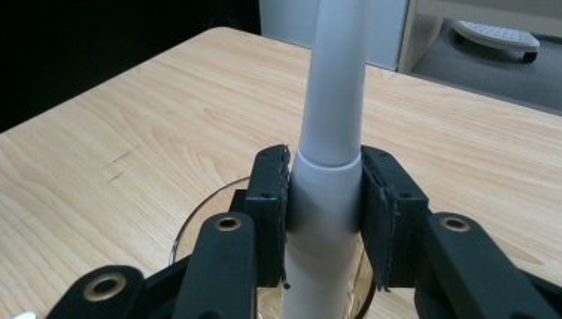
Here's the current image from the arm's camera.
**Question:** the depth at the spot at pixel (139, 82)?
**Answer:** 41.8 centimeters

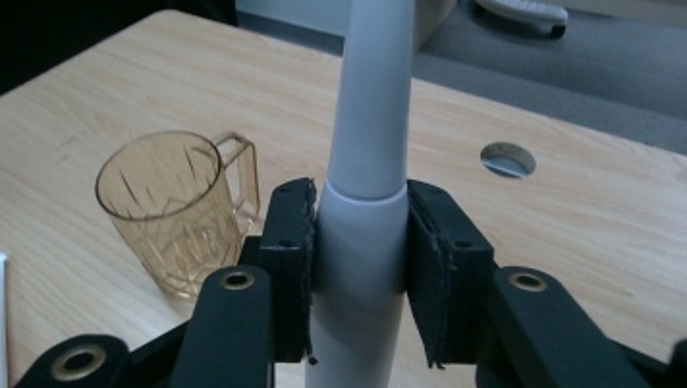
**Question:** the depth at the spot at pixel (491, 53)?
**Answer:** 158.2 centimeters

